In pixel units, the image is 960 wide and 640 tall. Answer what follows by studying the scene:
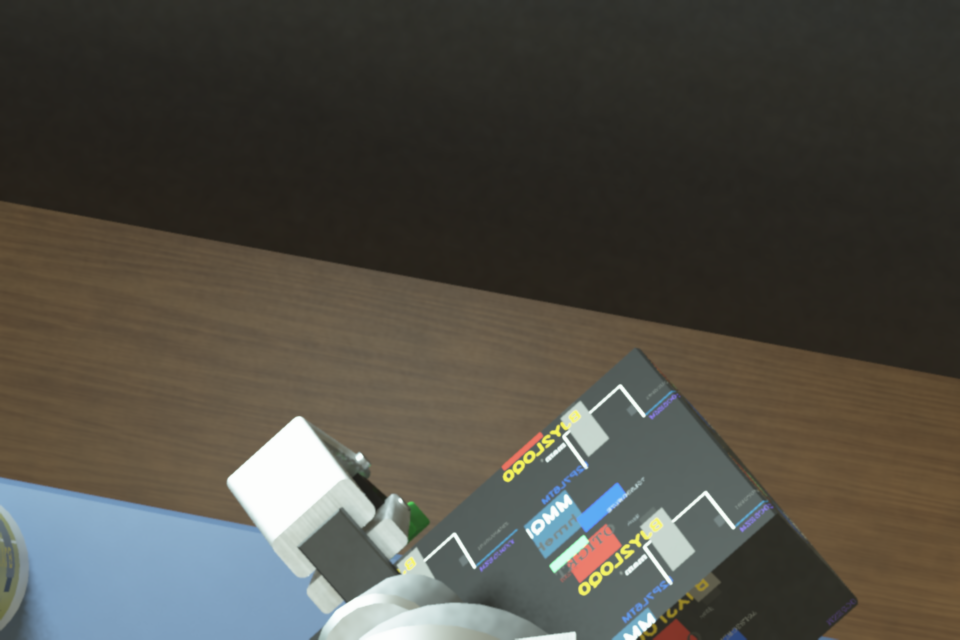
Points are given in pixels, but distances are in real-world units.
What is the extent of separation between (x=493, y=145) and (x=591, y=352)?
0.575 m

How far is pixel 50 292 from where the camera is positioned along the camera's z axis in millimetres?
1779

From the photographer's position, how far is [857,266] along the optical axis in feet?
4.404

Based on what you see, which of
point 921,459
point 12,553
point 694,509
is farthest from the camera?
point 921,459

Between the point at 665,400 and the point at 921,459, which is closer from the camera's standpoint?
the point at 665,400

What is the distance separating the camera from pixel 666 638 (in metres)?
0.644

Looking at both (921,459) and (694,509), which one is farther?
(921,459)

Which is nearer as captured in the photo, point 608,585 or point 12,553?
point 608,585

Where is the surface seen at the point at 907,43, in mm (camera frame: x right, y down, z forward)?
(141, -91, 853)

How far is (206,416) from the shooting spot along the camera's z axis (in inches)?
69.44

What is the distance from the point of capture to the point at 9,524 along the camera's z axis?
91.7 centimetres

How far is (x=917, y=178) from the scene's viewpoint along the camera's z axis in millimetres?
1077

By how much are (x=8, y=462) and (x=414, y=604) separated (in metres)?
1.255

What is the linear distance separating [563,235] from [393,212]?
0.104 metres

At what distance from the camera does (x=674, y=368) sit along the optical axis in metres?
1.752

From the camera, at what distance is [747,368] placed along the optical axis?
1749 millimetres

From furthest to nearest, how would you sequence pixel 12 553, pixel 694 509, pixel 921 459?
pixel 921 459
pixel 12 553
pixel 694 509

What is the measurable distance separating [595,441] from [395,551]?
0.353 ft

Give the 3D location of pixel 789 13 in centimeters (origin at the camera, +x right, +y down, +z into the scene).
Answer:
(10.1, -10.0, 84.3)

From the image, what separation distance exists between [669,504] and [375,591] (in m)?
0.128

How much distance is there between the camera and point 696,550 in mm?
648

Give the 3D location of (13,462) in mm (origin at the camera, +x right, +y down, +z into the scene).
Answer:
(-319, 97, 1767)

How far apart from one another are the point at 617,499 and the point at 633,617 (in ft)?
0.145
